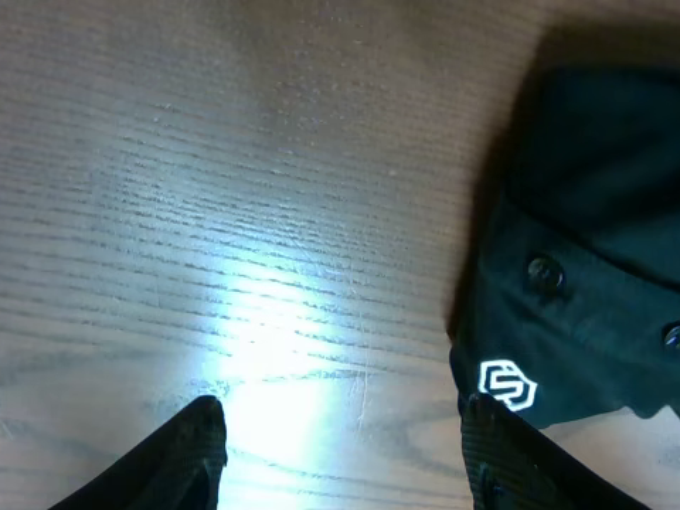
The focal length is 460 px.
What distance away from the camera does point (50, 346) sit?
19.4 cm

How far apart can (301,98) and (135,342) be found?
124 millimetres

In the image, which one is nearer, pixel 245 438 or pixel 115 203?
pixel 115 203

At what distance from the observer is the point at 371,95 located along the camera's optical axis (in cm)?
17.0

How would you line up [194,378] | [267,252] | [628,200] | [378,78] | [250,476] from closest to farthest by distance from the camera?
1. [628,200]
2. [378,78]
3. [267,252]
4. [194,378]
5. [250,476]

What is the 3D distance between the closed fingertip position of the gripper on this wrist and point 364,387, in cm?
13.6

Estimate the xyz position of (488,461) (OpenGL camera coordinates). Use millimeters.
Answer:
(26, -36, -79)

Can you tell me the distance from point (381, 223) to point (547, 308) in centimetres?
7.2

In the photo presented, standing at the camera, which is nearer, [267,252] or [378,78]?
[378,78]

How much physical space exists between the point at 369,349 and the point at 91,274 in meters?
0.12

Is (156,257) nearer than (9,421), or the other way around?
(156,257)

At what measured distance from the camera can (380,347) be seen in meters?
0.22

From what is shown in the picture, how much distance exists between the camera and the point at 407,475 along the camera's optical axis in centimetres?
25.9

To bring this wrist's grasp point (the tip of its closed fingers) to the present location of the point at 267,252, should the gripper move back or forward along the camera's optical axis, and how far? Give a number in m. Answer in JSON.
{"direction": "forward", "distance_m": 0.095}

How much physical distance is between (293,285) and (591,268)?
0.373 feet

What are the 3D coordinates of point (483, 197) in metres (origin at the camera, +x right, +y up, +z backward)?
(0.061, 0.024, -0.194)

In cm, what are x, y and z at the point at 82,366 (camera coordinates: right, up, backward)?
(-11.2, -4.8, -20.0)

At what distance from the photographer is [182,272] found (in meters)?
0.19

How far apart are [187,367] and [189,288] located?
0.04m

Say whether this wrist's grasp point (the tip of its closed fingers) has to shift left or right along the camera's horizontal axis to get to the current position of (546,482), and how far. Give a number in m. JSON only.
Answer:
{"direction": "right", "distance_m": 0.028}

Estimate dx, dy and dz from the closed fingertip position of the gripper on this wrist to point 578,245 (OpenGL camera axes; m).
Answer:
(0.079, 0.037, -0.056)

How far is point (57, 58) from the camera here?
0.493ft

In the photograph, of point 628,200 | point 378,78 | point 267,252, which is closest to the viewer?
point 628,200

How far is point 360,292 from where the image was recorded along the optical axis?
20.5 cm

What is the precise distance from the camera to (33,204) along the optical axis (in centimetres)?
16.9

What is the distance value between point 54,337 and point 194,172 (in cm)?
9.5

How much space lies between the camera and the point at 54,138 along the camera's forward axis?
0.526ft
